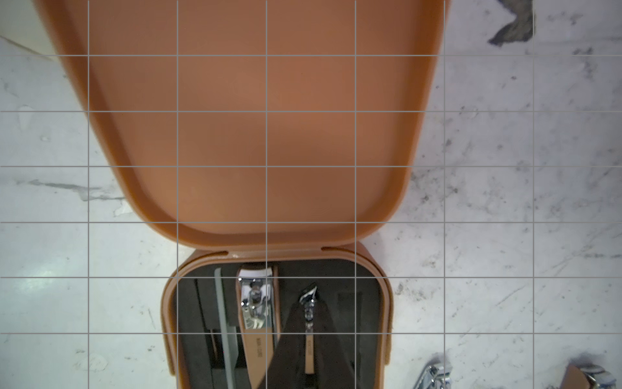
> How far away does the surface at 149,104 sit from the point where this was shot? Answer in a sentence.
Along the camera's viewing axis, the surface at 149,104 is 0.076m out.
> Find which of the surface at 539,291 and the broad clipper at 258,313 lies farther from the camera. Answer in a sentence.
Of the surface at 539,291 and the broad clipper at 258,313, the more distant from the viewpoint is the surface at 539,291.
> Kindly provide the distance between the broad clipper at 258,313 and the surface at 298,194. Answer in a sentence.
distance from the broad clipper at 258,313 to the surface at 298,194 is roughly 0.056m
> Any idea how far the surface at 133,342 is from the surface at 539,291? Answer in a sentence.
The actual distance between the surface at 133,342 and the surface at 539,291 is close to 0.242m.
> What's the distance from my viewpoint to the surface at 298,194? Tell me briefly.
The surface at 298,194 lies at roughly 0.088m from the camera.
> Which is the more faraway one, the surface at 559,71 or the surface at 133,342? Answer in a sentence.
Comparing the surface at 559,71 with the surface at 133,342, the object at greater depth is the surface at 133,342.
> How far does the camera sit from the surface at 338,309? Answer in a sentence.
The distance between the lens and the surface at 338,309 is 0.109m.
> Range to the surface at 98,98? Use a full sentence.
The camera's distance to the surface at 98,98 comes out to 0.073m.
